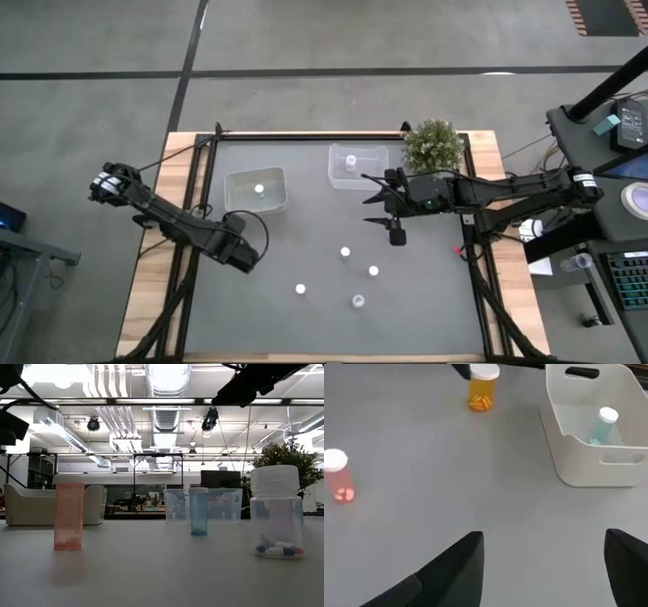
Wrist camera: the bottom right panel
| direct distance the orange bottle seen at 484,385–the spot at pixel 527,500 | 7.3 inches |
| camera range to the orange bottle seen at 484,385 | 18.7 inches |
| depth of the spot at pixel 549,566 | 13.7 inches |
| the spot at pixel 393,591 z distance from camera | 2.7 inches |
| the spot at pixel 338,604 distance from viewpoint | 12.1 inches |
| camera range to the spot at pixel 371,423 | 18.4 inches |
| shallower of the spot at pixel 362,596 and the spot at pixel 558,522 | The spot at pixel 362,596 |
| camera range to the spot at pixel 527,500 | 15.9 inches |
